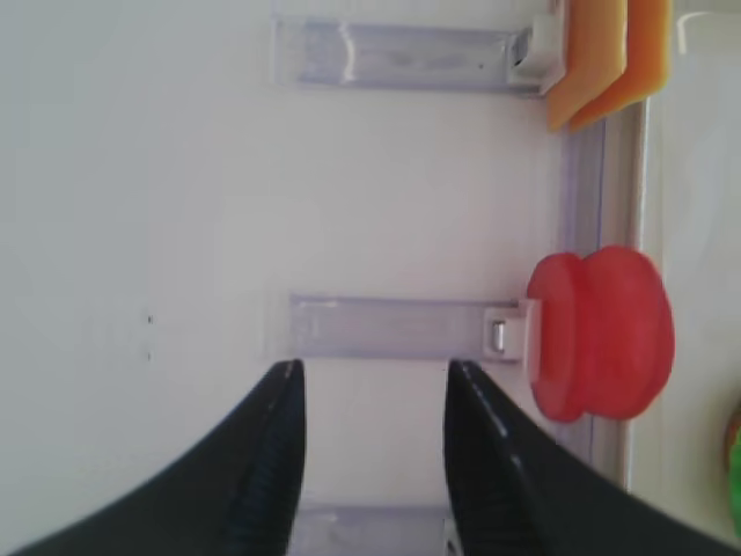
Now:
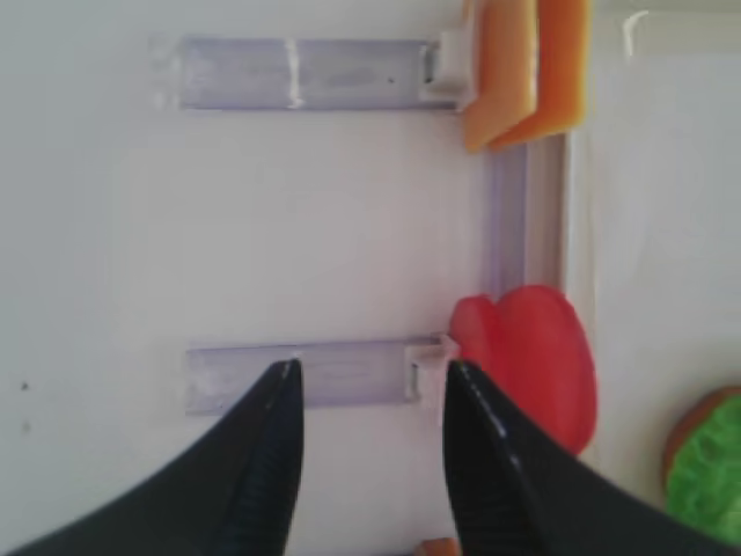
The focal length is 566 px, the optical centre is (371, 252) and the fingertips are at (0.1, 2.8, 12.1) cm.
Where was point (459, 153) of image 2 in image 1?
[540, 133]
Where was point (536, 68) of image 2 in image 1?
[626, 32]
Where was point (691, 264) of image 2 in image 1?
out of view
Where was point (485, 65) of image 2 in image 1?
[575, 43]
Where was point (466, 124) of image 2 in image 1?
[549, 104]
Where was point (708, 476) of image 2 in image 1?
out of view
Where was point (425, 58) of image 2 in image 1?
[514, 45]
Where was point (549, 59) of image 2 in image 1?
[634, 26]
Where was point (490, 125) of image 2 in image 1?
[575, 99]
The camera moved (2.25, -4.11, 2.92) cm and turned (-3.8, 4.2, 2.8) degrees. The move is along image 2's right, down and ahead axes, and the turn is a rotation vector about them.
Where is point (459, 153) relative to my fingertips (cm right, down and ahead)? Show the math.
In image 1: (540, 133)
Lens distortion: small
Without the rotation = (540, 133) rotated by (3.8, -4.2, -2.8) degrees = (491, 89)
Disparity in y = 89 - 153 = -64 px
Pixels from centre = 89 - 252 = -163 px
Depth = (focal length × move down - pixels from centre × move ahead) / disparity = (566 × (-4.11) - (-163) × 2.92) / (-64) = (-2326.26 - (-475.96)) / (-64) = -1850.3 / (-64) = 28.9 cm
Right of the camera = (x - centre x) × depth / focal length = (459 - 371) × 28.9 / 566 = 4.5 cm
Down from the camera = (y - centre y) × depth / focal length = (153 - 252) × 28.9 / 566 = -5.1 cm
From the fingertips = (right, down, depth) - fingertips = (4.5, -5.1, 28.9) - (0.1, 2.8, 12.1) = (4.4, -7.9, 16.8) cm
Is that point where the fingertips would close? no
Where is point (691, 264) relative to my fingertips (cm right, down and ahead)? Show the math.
In image 1: out of view, so can't triangulate
Depth ≈ 30.3 cm
Right of the camera = (x - centre x) × depth / focal length = (691 - 371) × 30.3 / 566 = 17.1 cm
Down from the camera = (y - centre y) × depth / focal length = (264 - 252) × 30.3 / 566 = 0.6 cm
From the fingertips = (right, down, depth) - fingertips = (17.1, 0.6, 30.3) - (0.1, 2.8, 12.1) = (17.0, -2.2, 18.2) cm
Is that point where the fingertips would close? no
